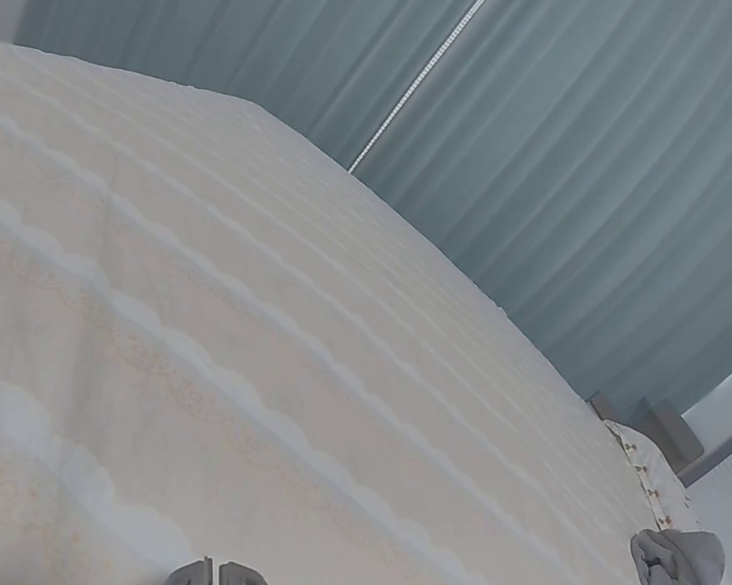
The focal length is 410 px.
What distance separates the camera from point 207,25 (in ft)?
4.47

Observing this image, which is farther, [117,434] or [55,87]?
[55,87]

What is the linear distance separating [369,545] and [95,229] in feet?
0.66

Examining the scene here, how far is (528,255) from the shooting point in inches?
60.67

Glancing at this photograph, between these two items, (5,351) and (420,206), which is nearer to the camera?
(5,351)

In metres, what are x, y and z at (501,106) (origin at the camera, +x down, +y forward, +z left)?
(-0.613, 1.381, -0.473)

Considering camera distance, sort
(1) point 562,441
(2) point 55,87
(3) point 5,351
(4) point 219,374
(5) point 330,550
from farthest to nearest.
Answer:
(1) point 562,441
(2) point 55,87
(4) point 219,374
(5) point 330,550
(3) point 5,351

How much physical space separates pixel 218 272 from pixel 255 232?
0.09 meters

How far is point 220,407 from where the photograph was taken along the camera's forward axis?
0.15 meters

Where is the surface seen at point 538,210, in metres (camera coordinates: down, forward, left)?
(-0.293, 1.484, -0.610)

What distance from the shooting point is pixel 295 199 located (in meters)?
0.48

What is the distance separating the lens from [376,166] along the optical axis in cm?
147.9

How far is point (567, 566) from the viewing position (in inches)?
11.95

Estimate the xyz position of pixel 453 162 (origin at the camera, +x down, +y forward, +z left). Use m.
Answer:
(-0.441, 1.454, -0.311)

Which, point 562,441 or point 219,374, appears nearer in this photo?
point 219,374

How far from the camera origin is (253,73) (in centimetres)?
140.9

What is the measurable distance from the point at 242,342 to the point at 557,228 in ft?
5.01

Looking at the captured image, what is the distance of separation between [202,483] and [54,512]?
52 millimetres

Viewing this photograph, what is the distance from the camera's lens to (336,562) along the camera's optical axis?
137 millimetres

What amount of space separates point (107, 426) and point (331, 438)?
0.366 feet

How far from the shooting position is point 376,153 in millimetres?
1465

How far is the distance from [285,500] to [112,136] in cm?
30.9

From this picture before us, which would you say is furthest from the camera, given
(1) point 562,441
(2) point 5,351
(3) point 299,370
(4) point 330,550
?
(1) point 562,441
